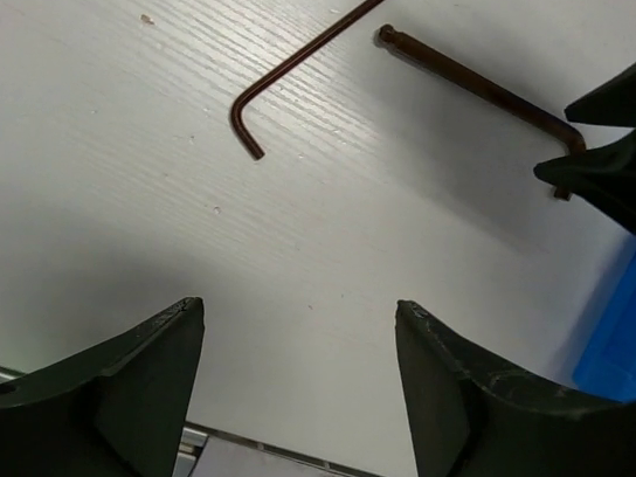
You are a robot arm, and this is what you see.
Question: The spot at 410,360 or the spot at 250,153, farther from camera? Answer in a sentence.
Answer: Between the spot at 410,360 and the spot at 250,153, the one lying at greater depth is the spot at 250,153.

Question: how far away is the spot at 336,446 from the camera in this shot
Answer in a sentence.
Answer: From where the picture was taken, the spot at 336,446 is about 0.327 m away.

Question: what is distance of the spot at 115,325 to the camera
Answer in a sentence.
Answer: Measured from the camera, the spot at 115,325 is 0.266 m away.

Question: From the camera, how far is the spot at 246,69? Answer in a sentence.
Answer: Along the camera's viewing axis, the spot at 246,69 is 0.258 m out.

Question: Ranking the spot at 333,124 and the spot at 499,439 by distance from the camera, which comes out farther? Answer in a sentence.
Answer: Measured from the camera, the farther of the spot at 333,124 and the spot at 499,439 is the spot at 333,124.

Question: Distance of the spot at 410,360 relative to the spot at 246,69? Answer in a sentence.
Answer: The 3D distance between the spot at 246,69 and the spot at 410,360 comes to 0.196 m.

